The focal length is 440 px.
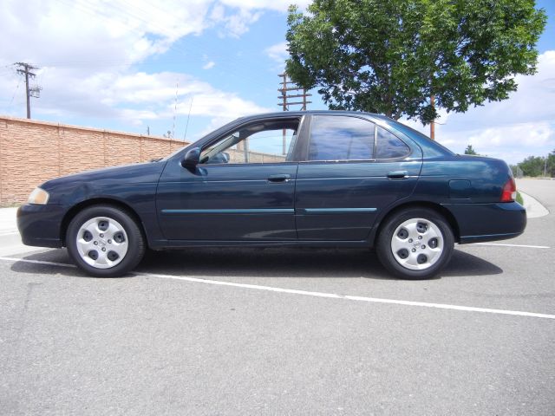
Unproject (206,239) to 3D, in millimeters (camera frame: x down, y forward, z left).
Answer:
(322, 4512, 719)

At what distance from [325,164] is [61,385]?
2.96m

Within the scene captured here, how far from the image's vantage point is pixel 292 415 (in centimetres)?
214

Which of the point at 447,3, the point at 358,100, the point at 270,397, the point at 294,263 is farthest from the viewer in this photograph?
the point at 358,100

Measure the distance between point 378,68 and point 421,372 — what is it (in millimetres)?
10657

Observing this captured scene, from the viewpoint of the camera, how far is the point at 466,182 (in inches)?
173

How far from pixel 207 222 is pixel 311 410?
2.57 metres

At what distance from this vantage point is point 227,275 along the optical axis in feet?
15.5

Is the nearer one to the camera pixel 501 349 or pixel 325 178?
pixel 501 349

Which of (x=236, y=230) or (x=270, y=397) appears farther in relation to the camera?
(x=236, y=230)

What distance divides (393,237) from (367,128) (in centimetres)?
115

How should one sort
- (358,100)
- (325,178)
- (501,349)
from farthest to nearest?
1. (358,100)
2. (325,178)
3. (501,349)

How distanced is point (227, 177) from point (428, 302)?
2.20m

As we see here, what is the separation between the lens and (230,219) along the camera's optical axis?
4.42 metres

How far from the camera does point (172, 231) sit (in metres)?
4.51

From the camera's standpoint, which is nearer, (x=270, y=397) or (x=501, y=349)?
(x=270, y=397)

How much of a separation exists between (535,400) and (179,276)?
3340 mm

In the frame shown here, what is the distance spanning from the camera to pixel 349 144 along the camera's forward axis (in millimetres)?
4520

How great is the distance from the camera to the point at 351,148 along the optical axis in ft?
14.8

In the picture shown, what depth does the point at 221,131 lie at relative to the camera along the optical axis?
181 inches

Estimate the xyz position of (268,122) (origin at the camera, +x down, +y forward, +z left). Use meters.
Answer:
(-0.90, 4.70, 0.10)

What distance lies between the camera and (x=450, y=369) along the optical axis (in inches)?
102

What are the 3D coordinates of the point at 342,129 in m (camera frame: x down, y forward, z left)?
(-0.81, 4.57, -0.67)
